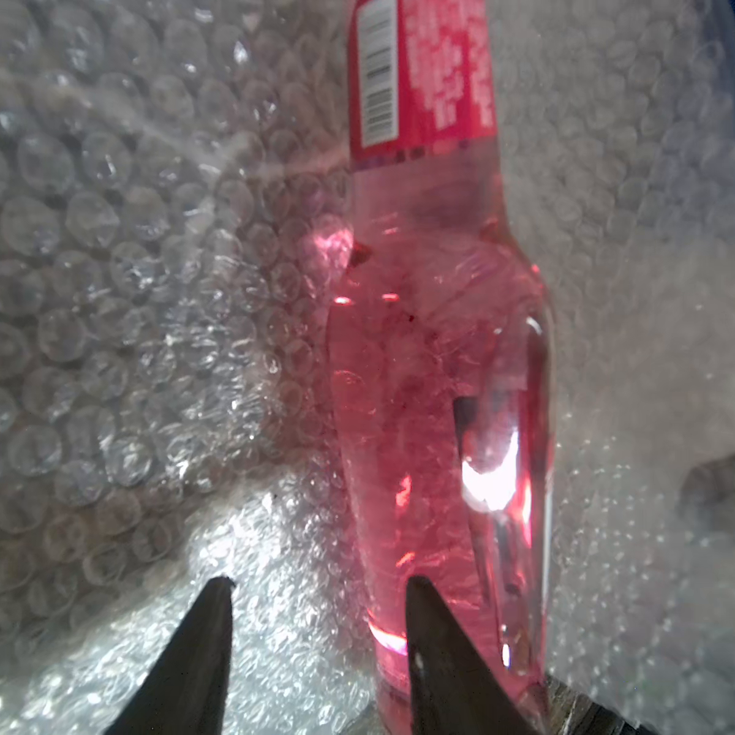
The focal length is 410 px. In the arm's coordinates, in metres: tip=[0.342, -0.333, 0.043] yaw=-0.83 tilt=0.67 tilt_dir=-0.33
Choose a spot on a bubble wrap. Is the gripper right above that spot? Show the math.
Bubble wrap: at (41, 241)
Going straight down, the gripper lands at: (260, 541)
Offset right in the image ≈ -0.046 m
Offset up in the image ≈ 0.076 m
Image right, in the arm's axes = (cos(yaw), sin(yaw)) = (cos(-0.83), sin(-0.83)) = (0.675, -0.738)
Image up, in the arm's axes = (-sin(yaw), cos(yaw)) = (0.738, 0.675)
Move = offset right × image right + offset up × image up = -0.046 × (0.675, -0.738) + 0.076 × (0.738, 0.675) = (0.025, 0.085) m
Goal = tip + move = (0.342, -0.333) + (0.025, 0.085) = (0.367, -0.248) m
Distance to move = √(0.025² + 0.085²) = 0.089 m
Lined up (within 0.02 m)? 0.089 ≥ 0.02, so no
